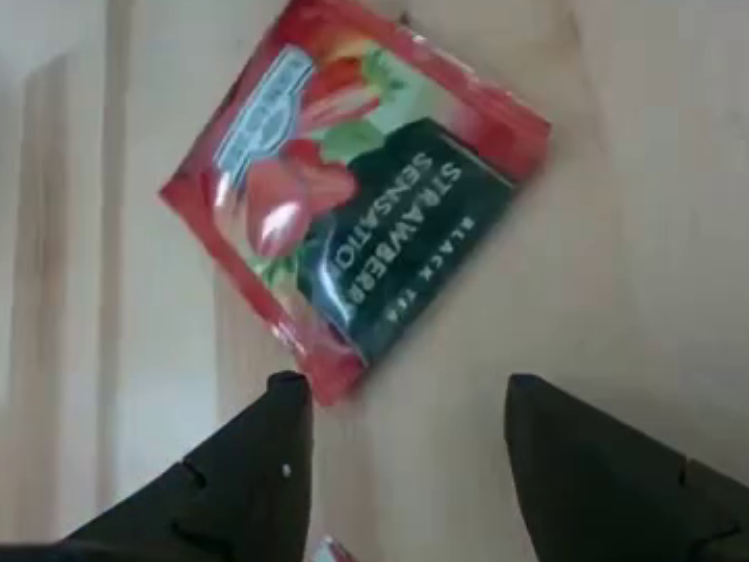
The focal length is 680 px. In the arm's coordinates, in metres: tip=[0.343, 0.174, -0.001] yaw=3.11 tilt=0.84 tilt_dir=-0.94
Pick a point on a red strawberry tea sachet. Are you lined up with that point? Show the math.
Red strawberry tea sachet: pixel (367, 155)
Where the gripper would land if lowered vertically: (444, 404)
Error right in the image ≈ -0.012 m
Error up in the image ≈ 0.048 m
Image right, in the arm's axes = (cos(yaw), sin(yaw)) = (cos(3.11), sin(3.11)) = (-1.000, 0.032)
Image up, in the arm's axes = (-sin(yaw), cos(yaw)) = (-0.032, -1.000)
Move = error right × image right + error up × image up = -0.012 × (-1.000, 0.032) + 0.048 × (-0.032, -1.000) = (0.010, -0.048) m
Target = tip + move = (0.343, 0.174) + (0.010, -0.048) = (0.353, 0.126) m
Length of the move = √(0.010² + (-0.048)²) = 0.049 m
Lined up (within 0.02 m)? 0.049 ≥ 0.02, so no
